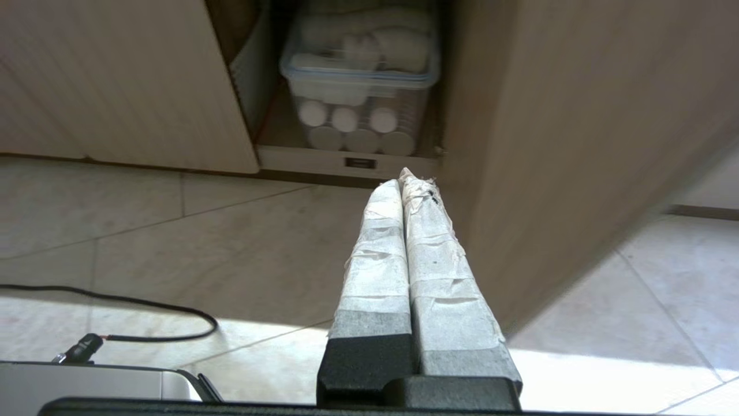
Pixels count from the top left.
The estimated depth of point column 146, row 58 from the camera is 0.632 meters.
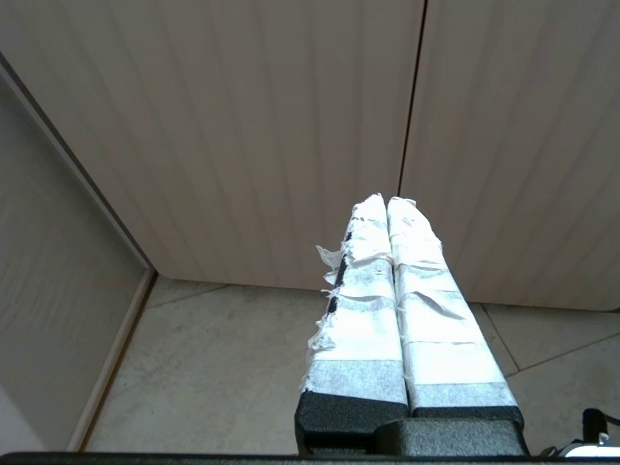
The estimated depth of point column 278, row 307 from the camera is 0.832 meters.
